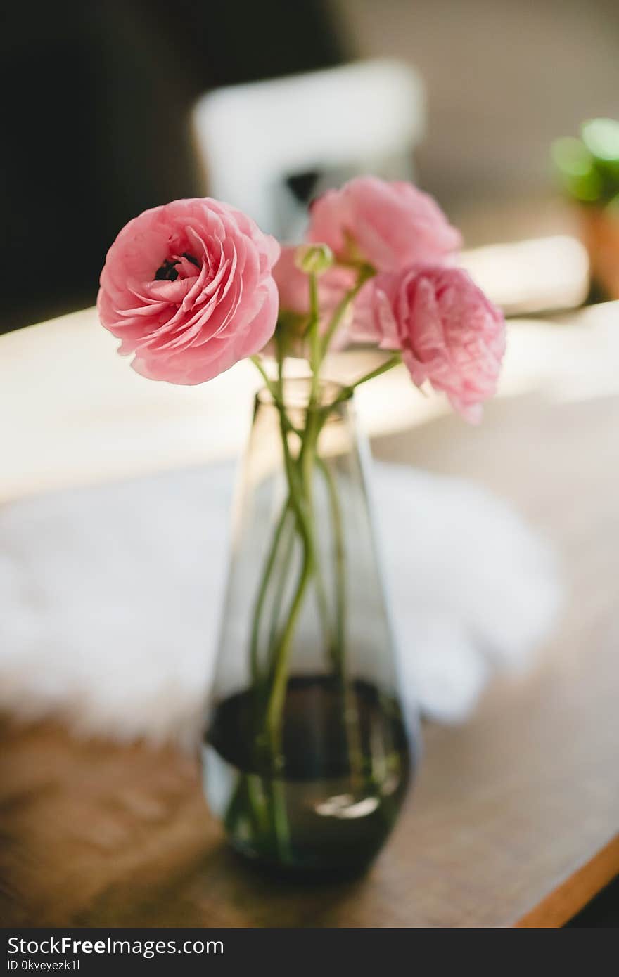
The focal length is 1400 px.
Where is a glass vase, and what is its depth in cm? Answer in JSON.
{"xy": [304, 650], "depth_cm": 60.9}
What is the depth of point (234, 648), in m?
0.621
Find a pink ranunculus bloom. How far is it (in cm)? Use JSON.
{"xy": [189, 289], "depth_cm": 50.2}
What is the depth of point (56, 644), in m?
0.786
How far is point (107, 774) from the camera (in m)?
0.701
